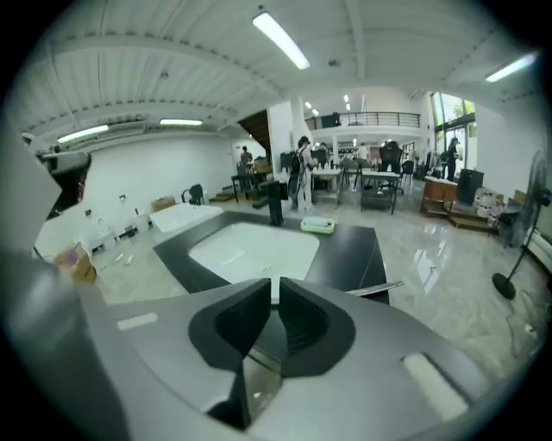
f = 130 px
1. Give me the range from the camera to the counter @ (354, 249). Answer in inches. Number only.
14.0
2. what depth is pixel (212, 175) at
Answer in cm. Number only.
489.9
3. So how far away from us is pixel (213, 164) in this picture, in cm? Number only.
482.2
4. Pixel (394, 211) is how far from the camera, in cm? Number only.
213.1
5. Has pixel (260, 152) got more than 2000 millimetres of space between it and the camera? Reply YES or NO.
YES
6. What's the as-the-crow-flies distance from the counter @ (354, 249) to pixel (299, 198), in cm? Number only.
252.7
